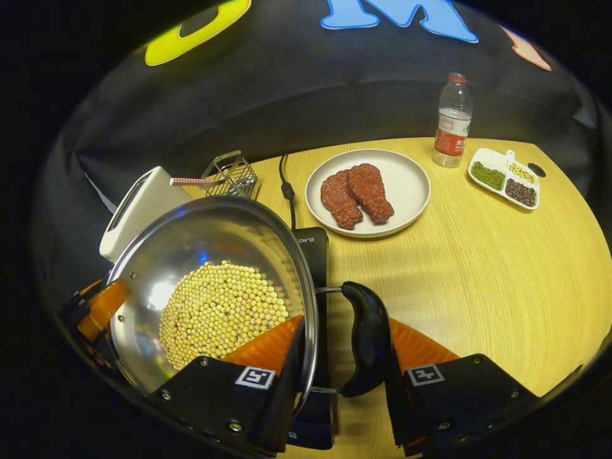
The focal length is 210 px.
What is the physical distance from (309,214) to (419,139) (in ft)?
1.146

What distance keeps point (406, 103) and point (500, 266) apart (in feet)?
1.352

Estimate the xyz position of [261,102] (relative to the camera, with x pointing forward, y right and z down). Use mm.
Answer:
(364, -112, -316)

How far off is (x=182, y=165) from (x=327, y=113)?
41.6cm

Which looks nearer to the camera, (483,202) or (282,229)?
(282,229)

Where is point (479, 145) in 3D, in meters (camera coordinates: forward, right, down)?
(0.329, 0.418, -0.249)

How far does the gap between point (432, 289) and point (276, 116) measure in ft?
1.573

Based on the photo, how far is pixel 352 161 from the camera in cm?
37.8

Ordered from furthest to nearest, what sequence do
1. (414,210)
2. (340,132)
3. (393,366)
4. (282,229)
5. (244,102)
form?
(340,132) → (244,102) → (414,210) → (282,229) → (393,366)

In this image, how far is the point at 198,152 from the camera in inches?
18.01

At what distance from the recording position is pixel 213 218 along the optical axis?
20.1 centimetres

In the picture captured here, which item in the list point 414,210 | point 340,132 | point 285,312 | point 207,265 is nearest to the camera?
point 285,312

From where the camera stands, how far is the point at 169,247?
21.4 cm

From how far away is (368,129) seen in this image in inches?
16.10

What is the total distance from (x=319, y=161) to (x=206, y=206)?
12.10 inches

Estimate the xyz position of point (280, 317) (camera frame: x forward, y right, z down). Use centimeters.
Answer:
(16.7, -2.5, 8.8)

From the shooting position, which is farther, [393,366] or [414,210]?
[414,210]

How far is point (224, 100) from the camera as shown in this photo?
347 millimetres

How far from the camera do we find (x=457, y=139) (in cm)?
25.7

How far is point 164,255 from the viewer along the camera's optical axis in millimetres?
214

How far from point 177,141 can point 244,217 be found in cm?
44.8

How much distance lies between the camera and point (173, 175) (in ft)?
1.641
